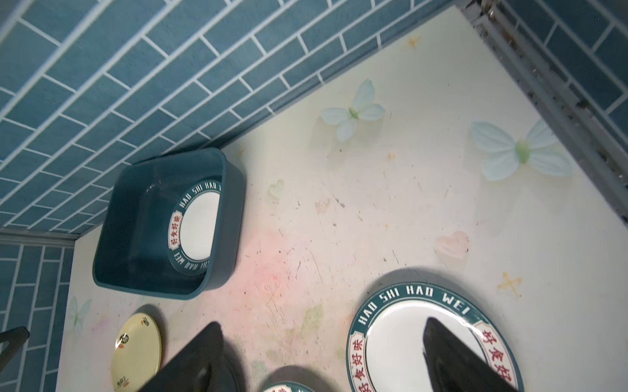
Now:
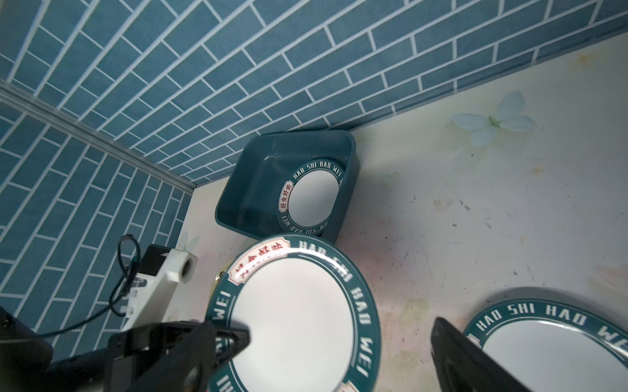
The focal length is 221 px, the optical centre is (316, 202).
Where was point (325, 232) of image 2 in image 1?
[209, 270]
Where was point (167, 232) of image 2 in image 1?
[50, 303]
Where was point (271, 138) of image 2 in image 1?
[146, 166]
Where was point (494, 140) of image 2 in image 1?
[355, 132]
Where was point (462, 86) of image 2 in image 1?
[327, 77]
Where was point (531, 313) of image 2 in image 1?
[397, 296]
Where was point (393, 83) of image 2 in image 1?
[257, 86]
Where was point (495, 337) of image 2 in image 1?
[375, 326]
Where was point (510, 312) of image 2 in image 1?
[382, 300]
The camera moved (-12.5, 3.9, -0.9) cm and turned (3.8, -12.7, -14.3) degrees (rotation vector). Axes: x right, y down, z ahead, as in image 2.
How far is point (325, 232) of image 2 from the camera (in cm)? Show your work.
In image 1: (209, 270)
Lens distortion: small
With the camera's turn undone = (209, 270) rotated by (-3.8, 12.7, 14.3) degrees = (249, 259)
Disparity in x = 249 - 325 = -76 px
Pixels from centre = 249 - 316 = -67 px
Depth = (focal length × move right - pixels from centre × move ahead) / disparity = (221 × (-12.5) - (-67) × (-0.9)) / (-76) = (-2762.5 - 60.3) / (-76) = -2822.8 / (-76) = 37.1 cm
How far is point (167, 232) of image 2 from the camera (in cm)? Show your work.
In image 1: (50, 303)
Lens distortion: small, but non-square pixels can throw off triangulation
Depth by eye ≈ 76.8 cm
